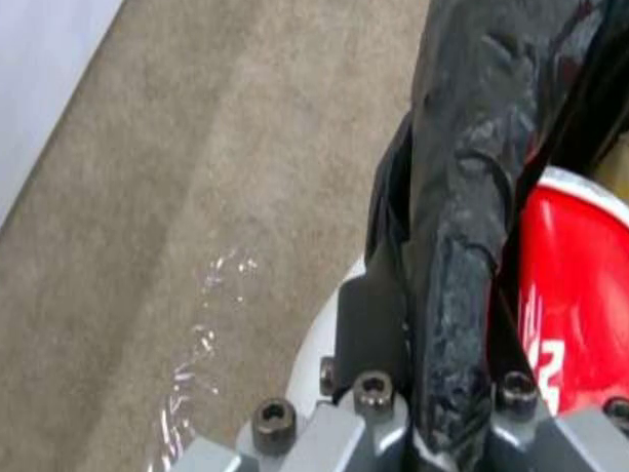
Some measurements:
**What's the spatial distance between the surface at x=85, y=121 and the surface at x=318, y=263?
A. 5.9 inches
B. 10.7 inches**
B

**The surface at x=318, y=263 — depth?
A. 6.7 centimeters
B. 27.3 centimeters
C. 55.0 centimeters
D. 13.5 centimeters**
C

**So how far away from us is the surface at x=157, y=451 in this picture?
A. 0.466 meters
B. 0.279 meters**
A

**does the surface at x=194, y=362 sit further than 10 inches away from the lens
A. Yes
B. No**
A

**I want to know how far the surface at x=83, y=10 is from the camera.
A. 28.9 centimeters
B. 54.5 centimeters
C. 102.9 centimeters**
B

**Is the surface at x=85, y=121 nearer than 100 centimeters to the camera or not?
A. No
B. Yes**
B

